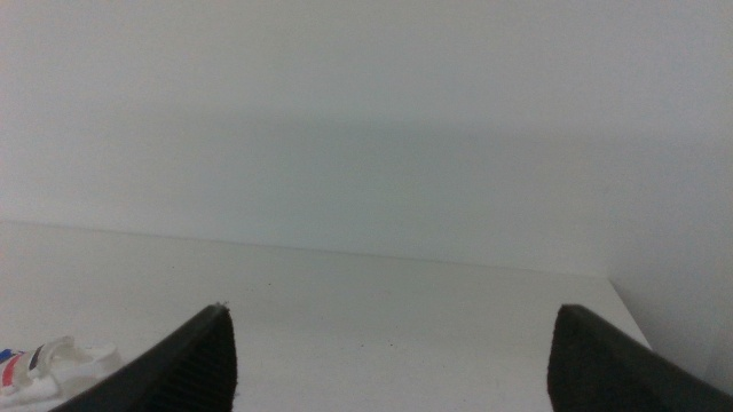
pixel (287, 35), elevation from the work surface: 0.268 metres
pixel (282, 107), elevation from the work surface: 0.187 metres
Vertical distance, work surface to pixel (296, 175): 0.102 metres
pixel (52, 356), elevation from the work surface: 0.037 metres
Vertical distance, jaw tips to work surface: 0.209 metres
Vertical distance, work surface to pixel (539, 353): 0.000 metres
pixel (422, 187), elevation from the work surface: 0.101 metres
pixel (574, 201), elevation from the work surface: 0.099 metres
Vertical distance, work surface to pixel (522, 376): 0.000 metres
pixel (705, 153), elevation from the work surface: 0.168 metres
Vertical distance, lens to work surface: 0.277 metres
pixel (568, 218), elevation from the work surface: 0.077 metres
